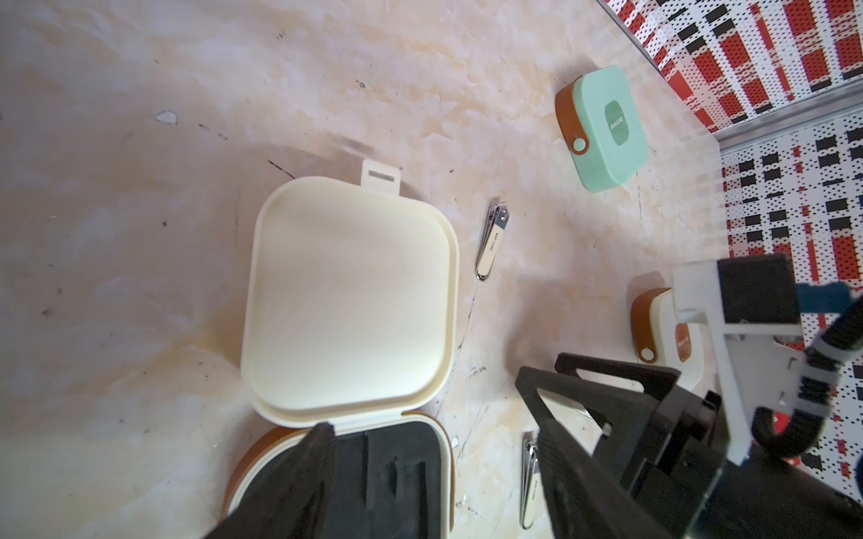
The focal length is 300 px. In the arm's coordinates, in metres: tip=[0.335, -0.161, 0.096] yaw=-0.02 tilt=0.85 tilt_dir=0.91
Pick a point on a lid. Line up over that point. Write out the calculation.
Lid: pixel (350, 307)
Spot straight below the gripper: (359, 397)
Error right in the picture: about -0.009 m
Error up in the picture: about 0.041 m
Picture right, in the arm's axes = (cos(yaw), sin(yaw)) = (cos(-0.02), sin(-0.02)) = (1.000, -0.020)
Picture up, in the arm's axes = (-sin(yaw), cos(yaw)) = (0.020, 1.000)
Move = error right * picture right + error up * picture up = -0.009 * (1.000, -0.020) + 0.041 * (0.020, 1.000) = (-0.008, 0.041) m
Target = tip + move = (0.335, -0.161) + (-0.008, 0.041) = (0.327, -0.120) m
Distance to move = sqrt((-0.008)^2 + 0.041^2) = 0.042 m
Already lined up (within 0.02 m)? 0.042 >= 0.02, so no
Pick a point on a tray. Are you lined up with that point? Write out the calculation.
Tray: pixel (393, 471)
Spot straight below the gripper: (359, 397)
Error right in the picture: about 0.020 m
Error up in the picture: about -0.037 m
Picture right, in the arm's axes = (cos(yaw), sin(yaw)) = (cos(-0.02), sin(-0.02)) = (1.000, -0.020)
Picture up, in the arm's axes = (-sin(yaw), cos(yaw)) = (0.020, 1.000)
Move = error right * picture right + error up * picture up = 0.020 * (1.000, -0.020) + (-0.037) * (0.020, 1.000) = (0.019, -0.037) m
Target = tip + move = (0.335, -0.161) + (0.019, -0.037) = (0.354, -0.198) m
Distance to move = sqrt(0.019^2 + (-0.037)^2) = 0.042 m
Lined up (within 0.02 m)? 0.042 >= 0.02, so no
